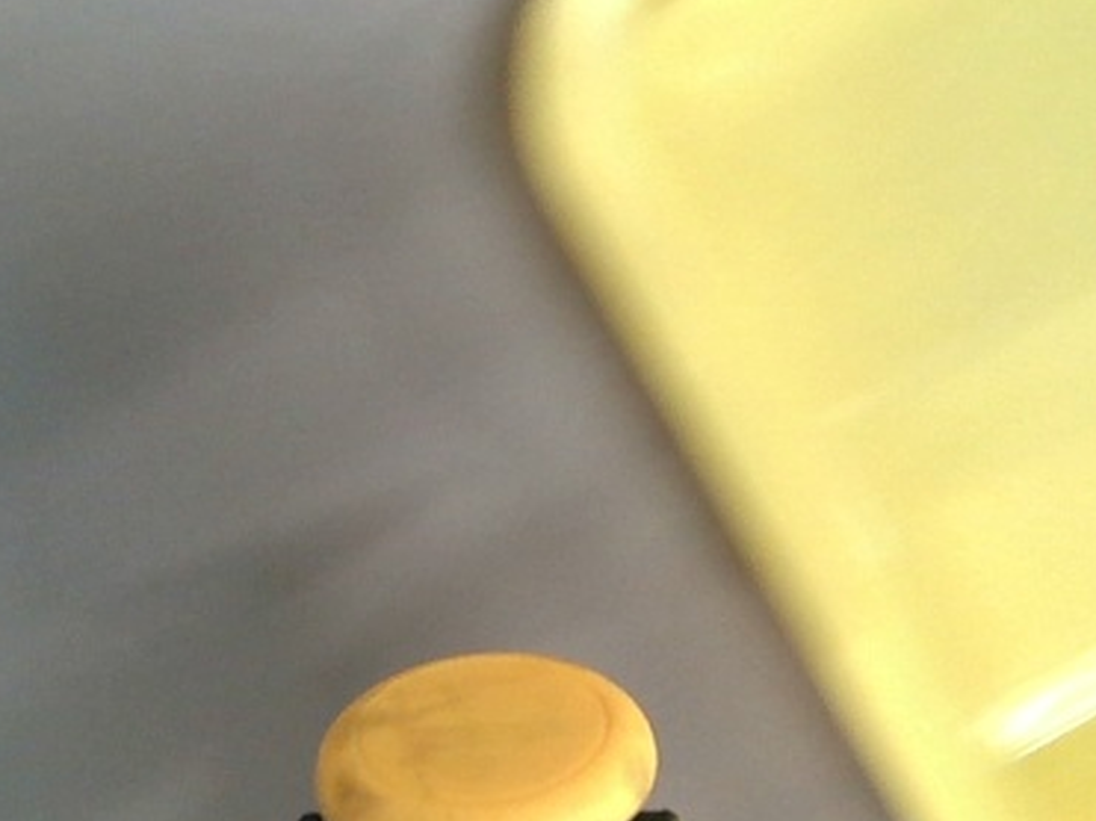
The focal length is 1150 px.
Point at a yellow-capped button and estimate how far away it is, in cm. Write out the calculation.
Pixel: (480, 772)
Edges: (317, 772), (654, 772)
Size in the image = 654 - 317 = 337 px
Actual size ≈ 3.9 cm
Distance from the camera = focal length · actual size / size in the image = 1150 · 3.9 / 337 = 13.3 cm
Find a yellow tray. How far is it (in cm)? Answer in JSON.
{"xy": [1011, 110], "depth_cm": 22.7}
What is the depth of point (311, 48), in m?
0.20
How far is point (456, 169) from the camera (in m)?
0.21
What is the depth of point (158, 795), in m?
0.26
